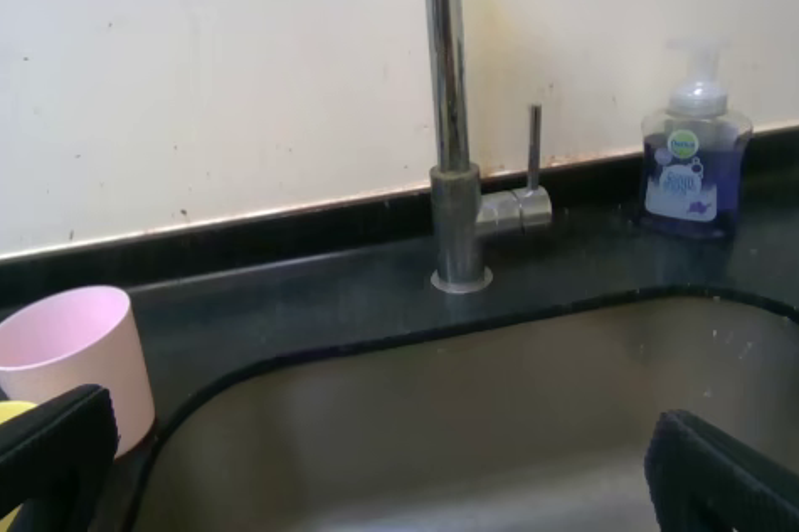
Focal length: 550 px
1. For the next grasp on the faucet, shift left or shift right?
Right
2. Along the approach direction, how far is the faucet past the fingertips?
30.8 centimeters
